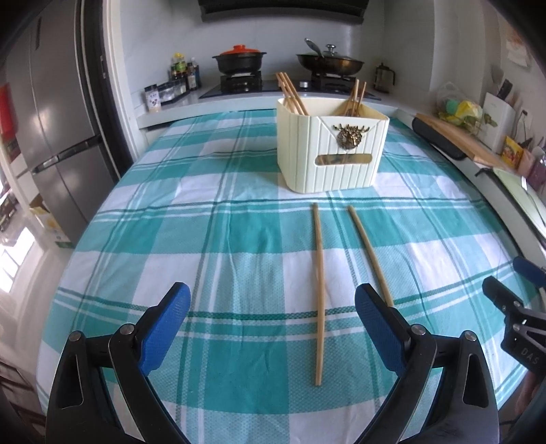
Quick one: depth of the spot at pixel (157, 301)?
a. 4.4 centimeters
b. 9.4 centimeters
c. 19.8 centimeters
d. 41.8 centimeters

c.

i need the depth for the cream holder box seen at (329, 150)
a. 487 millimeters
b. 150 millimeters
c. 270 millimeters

c.

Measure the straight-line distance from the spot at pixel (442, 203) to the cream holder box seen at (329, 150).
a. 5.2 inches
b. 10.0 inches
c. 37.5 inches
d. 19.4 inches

b.

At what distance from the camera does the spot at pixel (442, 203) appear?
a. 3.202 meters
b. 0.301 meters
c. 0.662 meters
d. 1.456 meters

b.

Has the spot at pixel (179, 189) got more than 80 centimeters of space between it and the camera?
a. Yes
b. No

b.

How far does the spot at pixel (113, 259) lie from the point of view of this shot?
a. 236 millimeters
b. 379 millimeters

a.

